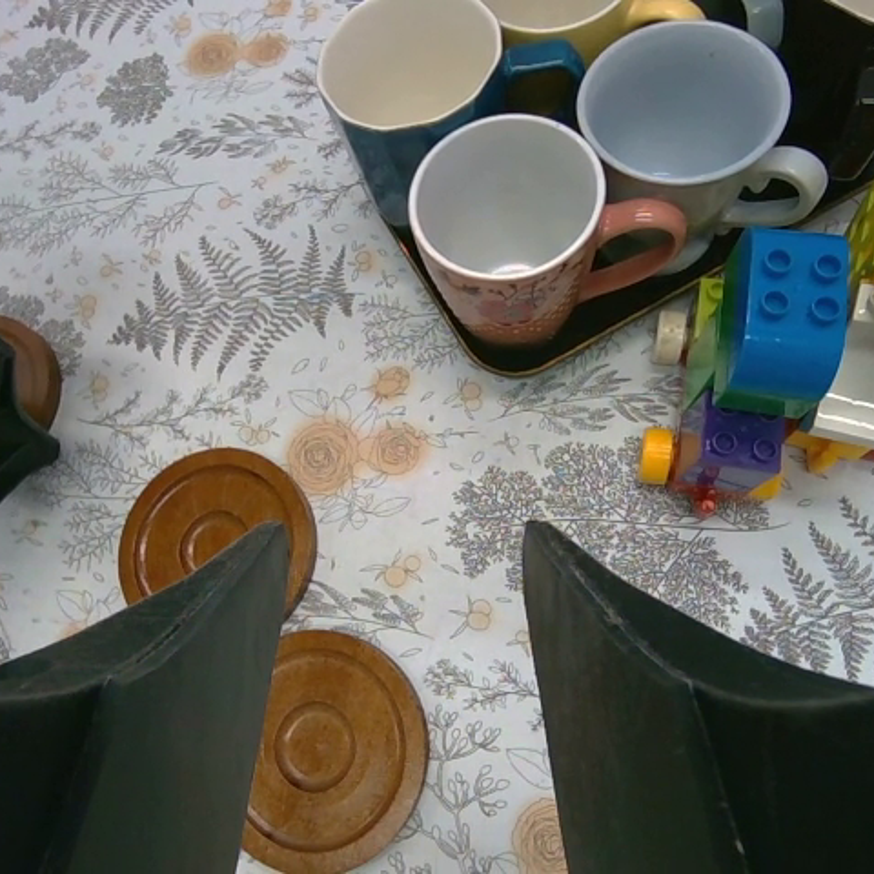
the pink cup width across: 80 millimetres
deeper object, the thick-edged coaster at (213, 496) vs the pink cup: the thick-edged coaster
